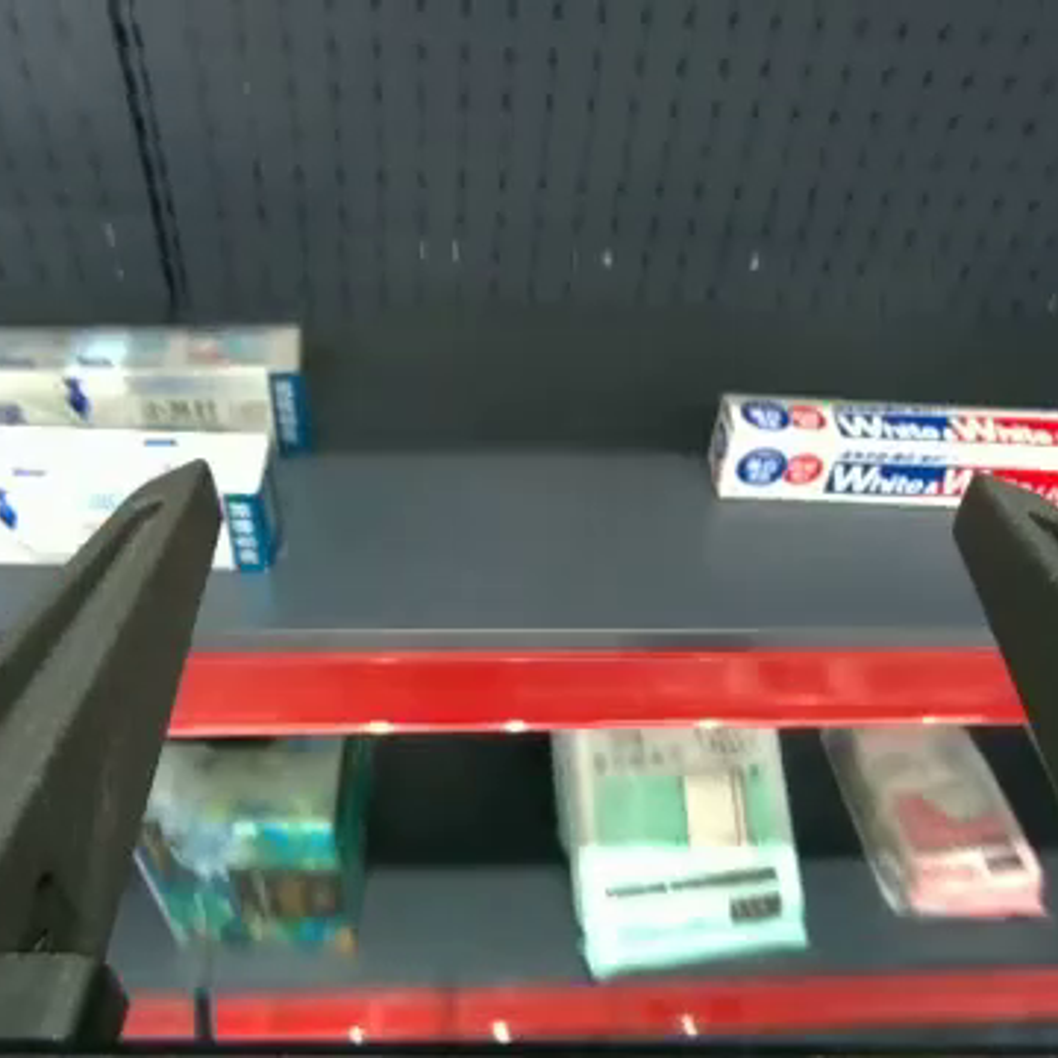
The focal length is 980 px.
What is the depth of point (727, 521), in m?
0.471
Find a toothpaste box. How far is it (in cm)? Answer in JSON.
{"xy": [800, 451], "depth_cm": 46.9}
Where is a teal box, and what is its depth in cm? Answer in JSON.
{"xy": [251, 841], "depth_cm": 58.3}
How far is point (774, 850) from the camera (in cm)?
74.3
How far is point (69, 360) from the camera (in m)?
0.447
